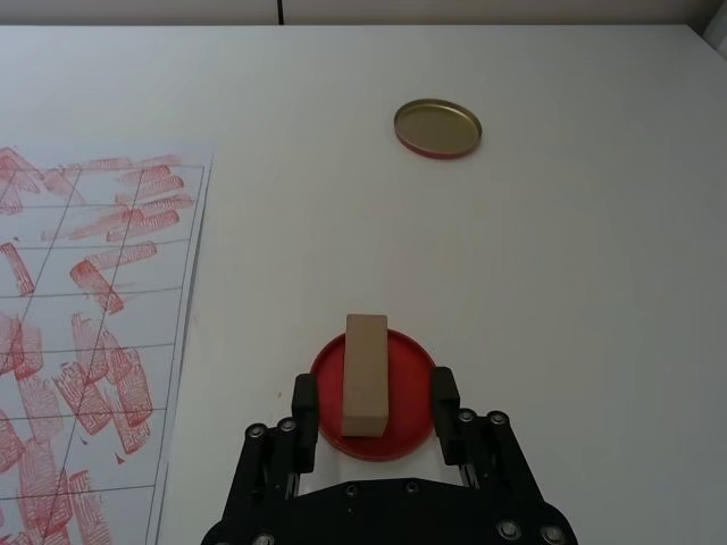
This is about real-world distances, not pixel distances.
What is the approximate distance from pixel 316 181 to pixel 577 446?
8.45 inches

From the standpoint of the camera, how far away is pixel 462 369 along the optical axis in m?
0.228

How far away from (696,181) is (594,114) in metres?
0.092

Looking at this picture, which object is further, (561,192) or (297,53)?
(297,53)

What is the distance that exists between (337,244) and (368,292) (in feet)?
0.124

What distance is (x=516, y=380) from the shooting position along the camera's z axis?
0.742ft

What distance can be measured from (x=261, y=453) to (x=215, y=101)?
28.7cm

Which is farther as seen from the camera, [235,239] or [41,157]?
[41,157]

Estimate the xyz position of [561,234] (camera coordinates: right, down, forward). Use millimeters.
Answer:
(128, -25, 286)

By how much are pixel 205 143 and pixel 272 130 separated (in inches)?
1.91

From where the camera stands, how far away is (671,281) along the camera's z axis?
270mm

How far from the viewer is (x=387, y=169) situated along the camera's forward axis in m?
0.310

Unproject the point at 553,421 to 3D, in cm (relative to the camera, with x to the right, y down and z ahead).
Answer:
(9.3, 7.2, 21.5)

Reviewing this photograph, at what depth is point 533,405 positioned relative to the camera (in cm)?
21.9

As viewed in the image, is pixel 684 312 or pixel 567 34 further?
pixel 567 34

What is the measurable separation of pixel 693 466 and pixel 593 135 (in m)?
0.245

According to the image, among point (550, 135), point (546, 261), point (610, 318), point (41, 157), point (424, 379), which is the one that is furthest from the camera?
point (550, 135)

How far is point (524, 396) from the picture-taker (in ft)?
0.727

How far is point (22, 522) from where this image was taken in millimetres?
177

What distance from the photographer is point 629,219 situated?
0.977 ft

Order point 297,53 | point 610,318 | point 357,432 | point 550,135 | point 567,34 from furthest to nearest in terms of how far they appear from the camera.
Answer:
point 567,34
point 297,53
point 550,135
point 610,318
point 357,432

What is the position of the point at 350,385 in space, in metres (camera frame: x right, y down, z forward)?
(-0.004, 0.043, 0.172)

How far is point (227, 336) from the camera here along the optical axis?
0.756 ft
